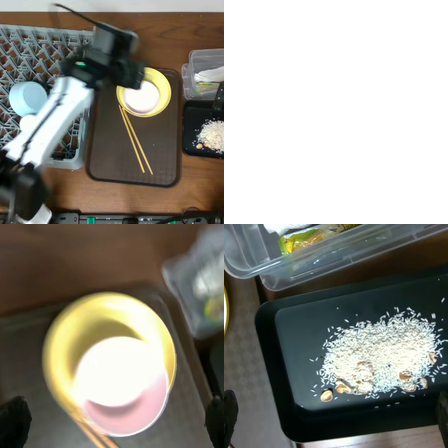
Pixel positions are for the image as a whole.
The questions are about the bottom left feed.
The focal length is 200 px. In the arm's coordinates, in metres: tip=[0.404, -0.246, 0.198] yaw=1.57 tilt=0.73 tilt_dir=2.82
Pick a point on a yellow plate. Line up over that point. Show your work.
Yellow plate: at (57, 348)
Spot straight below the gripper: (79, 391)
Error right in the picture ≈ -0.031 m
Error up in the picture ≈ 0.054 m
Picture right, in the arm's axes = (cos(yaw), sin(yaw)) = (cos(1.57), sin(1.57)) = (0.001, 1.000)
Picture up, in the arm's axes = (-sin(yaw), cos(yaw)) = (-1.000, 0.001)
Move = error right × picture right + error up × picture up = -0.031 × (0.001, 1.000) + 0.054 × (-1.000, 0.001) = (-0.054, -0.031) m
New position = tip + move = (0.404, -0.246) + (-0.054, -0.031) = (0.350, -0.277) m
Length of the move = √((-0.054)² + (-0.031)²) = 0.062 m
Already lined up (within 0.02 m)? 0.062 ≥ 0.02, so no
